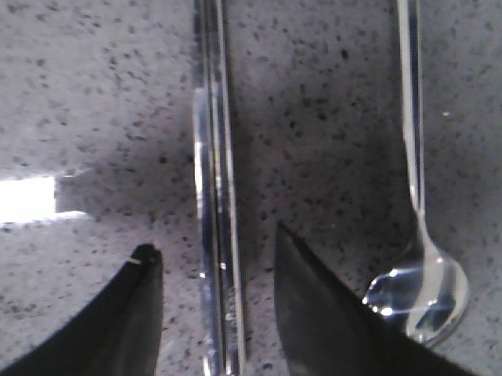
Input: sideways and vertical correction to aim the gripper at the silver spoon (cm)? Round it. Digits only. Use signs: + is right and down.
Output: [7, 3]
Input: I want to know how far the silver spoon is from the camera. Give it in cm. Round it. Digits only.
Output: 16
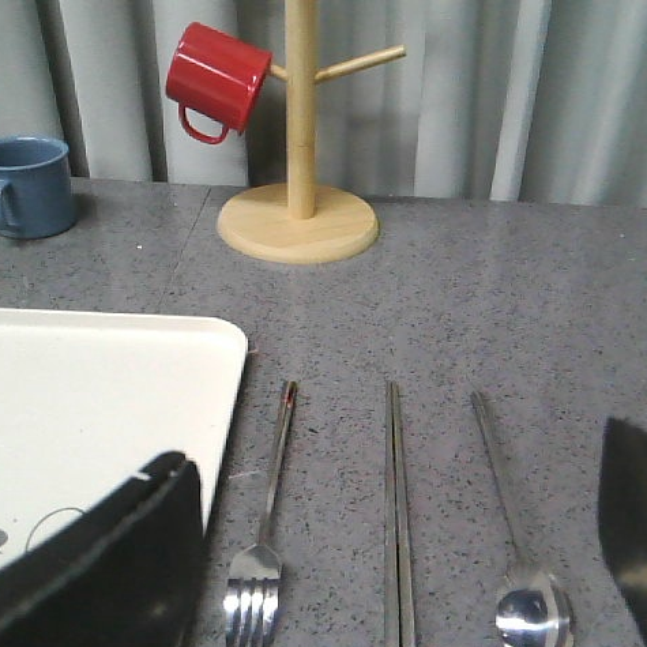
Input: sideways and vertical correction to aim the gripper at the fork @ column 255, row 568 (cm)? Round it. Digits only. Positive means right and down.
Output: [-7, 15]
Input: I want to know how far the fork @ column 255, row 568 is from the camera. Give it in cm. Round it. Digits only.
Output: 32
